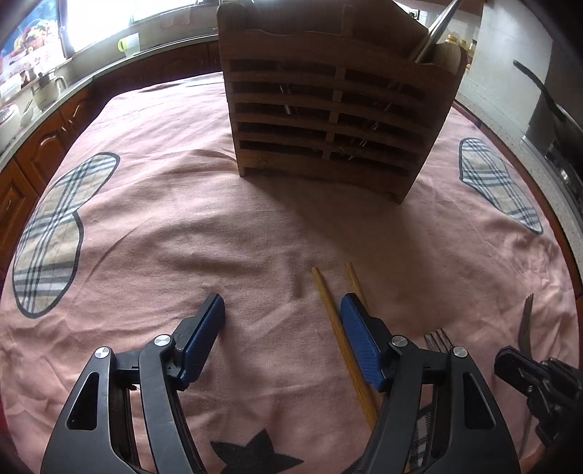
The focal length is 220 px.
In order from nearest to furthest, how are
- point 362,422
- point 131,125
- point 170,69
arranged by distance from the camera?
point 362,422, point 131,125, point 170,69

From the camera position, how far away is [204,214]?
0.15 m

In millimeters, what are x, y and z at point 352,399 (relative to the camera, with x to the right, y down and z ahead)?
(37, 83, 90)

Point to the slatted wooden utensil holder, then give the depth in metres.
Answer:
(328, 120), 0.128 metres

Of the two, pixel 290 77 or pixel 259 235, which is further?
pixel 259 235

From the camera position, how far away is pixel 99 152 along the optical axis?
0.21m

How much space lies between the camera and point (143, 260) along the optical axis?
0.423 ft

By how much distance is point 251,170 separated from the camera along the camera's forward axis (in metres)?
0.18

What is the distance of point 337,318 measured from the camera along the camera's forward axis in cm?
11.5

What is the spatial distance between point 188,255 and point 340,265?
95 millimetres

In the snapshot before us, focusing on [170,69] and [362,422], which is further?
[170,69]

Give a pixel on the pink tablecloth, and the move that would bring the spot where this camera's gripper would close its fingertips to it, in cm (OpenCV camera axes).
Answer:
[182, 248], offset (-6.3, -2.9, 0.5)

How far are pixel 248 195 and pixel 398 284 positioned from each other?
12.2 cm

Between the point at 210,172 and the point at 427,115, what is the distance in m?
0.17

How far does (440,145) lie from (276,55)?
26.4cm

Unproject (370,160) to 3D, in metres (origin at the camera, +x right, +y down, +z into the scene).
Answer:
(0.066, -0.058, 0.150)

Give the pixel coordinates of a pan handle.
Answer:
(535, 78)

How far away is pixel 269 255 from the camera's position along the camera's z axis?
0.14 metres

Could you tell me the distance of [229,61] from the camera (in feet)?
0.33

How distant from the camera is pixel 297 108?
0.410ft
